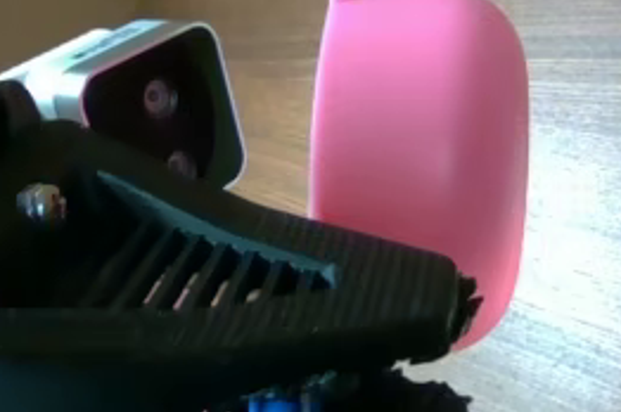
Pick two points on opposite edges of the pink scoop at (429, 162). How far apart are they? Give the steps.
True size ≈ 3.4 cm
Edge pixels: (312, 153), (524, 171)
Apparent size = √((524 − 312)² + (171 − 153)²) = 213 px
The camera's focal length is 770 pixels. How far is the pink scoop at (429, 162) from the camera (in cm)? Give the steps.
Depth = focal length × true size ÷ apparent size = 770 × 3.4 ÷ 213 = 12.3 cm
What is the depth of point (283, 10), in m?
0.635
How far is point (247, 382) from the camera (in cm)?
9.2
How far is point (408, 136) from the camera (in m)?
0.114
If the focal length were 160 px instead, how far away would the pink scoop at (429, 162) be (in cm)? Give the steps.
Depth = focal length × true size ÷ apparent size = 160 × 3.4 ÷ 213 = 2.6 cm
